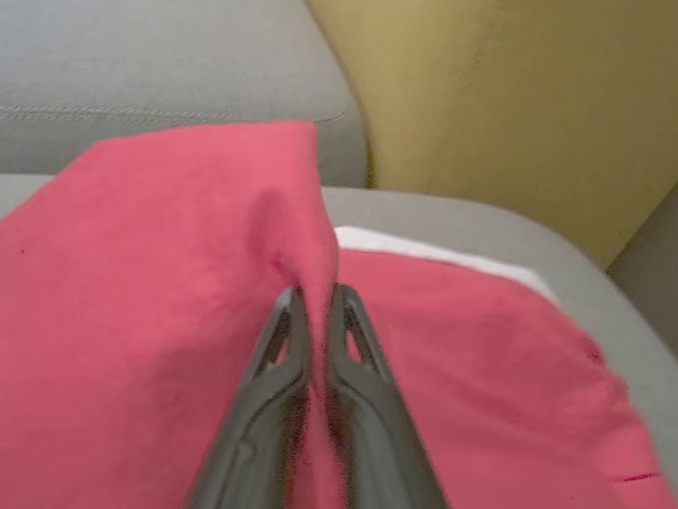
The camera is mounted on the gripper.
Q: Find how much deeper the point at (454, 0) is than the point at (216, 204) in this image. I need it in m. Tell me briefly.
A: Depth difference is 0.289 metres.
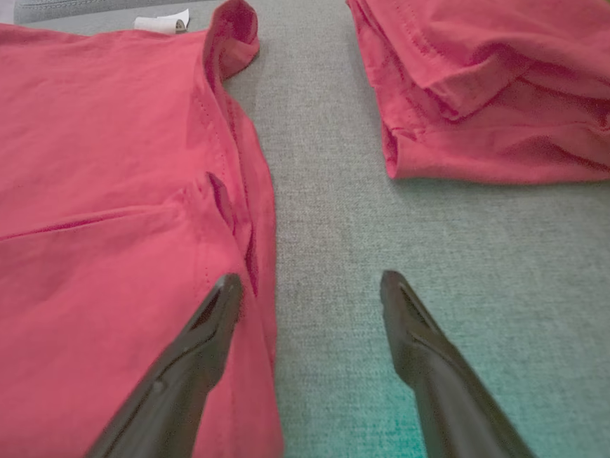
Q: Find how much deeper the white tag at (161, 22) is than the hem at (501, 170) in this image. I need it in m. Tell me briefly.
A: Depth difference is 0.082 metres.
